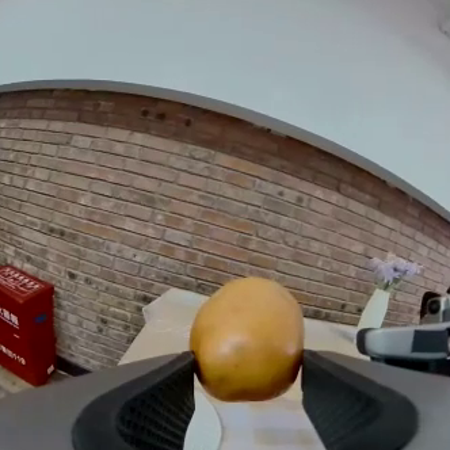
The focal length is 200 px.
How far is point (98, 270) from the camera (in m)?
0.786
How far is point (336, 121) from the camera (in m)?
0.683
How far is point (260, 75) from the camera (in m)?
0.620
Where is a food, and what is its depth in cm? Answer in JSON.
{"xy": [247, 332], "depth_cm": 7.5}
